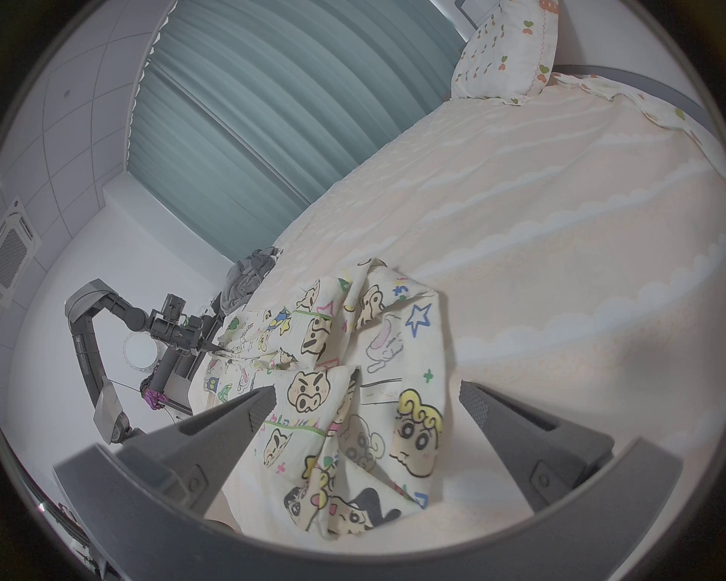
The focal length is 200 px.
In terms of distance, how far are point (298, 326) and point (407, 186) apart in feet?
0.92

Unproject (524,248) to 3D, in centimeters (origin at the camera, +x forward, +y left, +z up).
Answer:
(10.8, -11.1, 3.0)

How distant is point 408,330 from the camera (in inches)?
5.43

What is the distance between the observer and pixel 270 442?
13.2 cm

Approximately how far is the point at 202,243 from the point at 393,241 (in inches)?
119.81

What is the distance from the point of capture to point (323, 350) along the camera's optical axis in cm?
16.0

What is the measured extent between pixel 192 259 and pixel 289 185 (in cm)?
176.8

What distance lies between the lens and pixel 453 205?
0.19m

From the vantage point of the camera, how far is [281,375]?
0.592ft

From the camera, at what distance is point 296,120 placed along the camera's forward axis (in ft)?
3.58

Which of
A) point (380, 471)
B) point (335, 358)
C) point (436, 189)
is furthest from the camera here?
point (436, 189)

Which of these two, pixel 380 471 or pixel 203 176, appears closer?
pixel 380 471

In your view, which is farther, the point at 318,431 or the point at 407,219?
the point at 407,219

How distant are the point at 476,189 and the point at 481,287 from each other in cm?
12.7

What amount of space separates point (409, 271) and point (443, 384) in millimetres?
107

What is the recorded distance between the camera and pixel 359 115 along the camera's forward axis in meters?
1.03

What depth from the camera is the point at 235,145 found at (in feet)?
4.01

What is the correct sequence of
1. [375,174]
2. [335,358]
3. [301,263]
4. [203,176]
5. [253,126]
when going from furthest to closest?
[203,176] → [253,126] → [375,174] → [301,263] → [335,358]

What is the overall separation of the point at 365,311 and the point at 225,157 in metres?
2.08

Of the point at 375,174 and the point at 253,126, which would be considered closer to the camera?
the point at 375,174

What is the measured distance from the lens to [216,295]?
227.4 cm

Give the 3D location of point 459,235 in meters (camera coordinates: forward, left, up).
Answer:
(0.158, -0.086, 0.050)

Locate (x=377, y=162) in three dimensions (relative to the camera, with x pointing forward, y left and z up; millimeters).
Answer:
(669, -60, 501)
